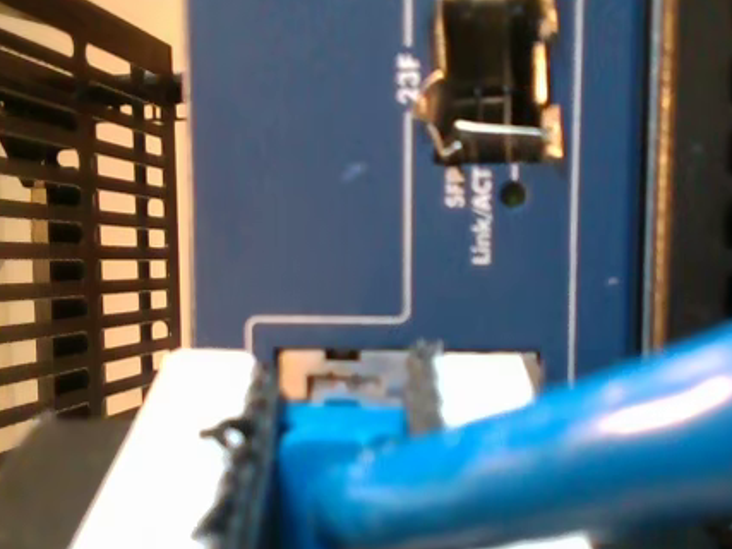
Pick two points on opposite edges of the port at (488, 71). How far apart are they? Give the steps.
Physical span: about 1.0 cm
Edges: (433, 73), (549, 69)
Span in pixels = sqrt((549 - 433)^2 + (73 - 69)^2) = 116 px
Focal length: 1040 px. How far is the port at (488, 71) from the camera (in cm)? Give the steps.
Depth = focal length * physical span / span in pixels = 1040 * 1.0 / 116 = 9.0 cm
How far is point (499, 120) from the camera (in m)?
0.095
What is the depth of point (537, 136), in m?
0.094
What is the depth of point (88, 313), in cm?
41.3
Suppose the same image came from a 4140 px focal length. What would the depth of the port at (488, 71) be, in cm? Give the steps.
Depth = focal length * physical span / span in pixels = 4140 * 1.0 / 116 = 35.7 cm
